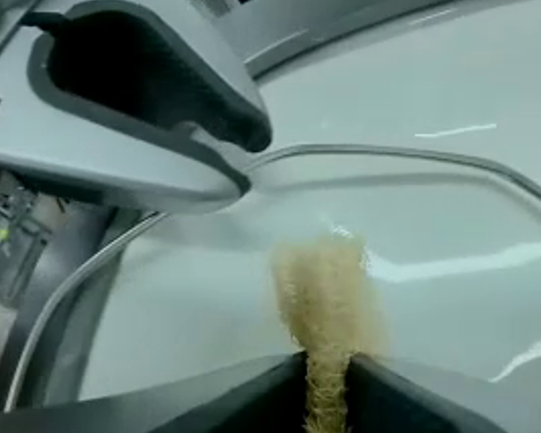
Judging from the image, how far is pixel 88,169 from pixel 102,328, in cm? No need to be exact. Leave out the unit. 7
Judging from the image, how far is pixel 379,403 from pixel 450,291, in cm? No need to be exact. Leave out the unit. 10
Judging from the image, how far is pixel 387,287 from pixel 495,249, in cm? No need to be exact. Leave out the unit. 7
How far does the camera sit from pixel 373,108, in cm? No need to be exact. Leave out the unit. 16
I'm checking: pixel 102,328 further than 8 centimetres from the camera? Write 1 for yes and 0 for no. 1
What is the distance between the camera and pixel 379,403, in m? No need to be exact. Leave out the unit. 0.08
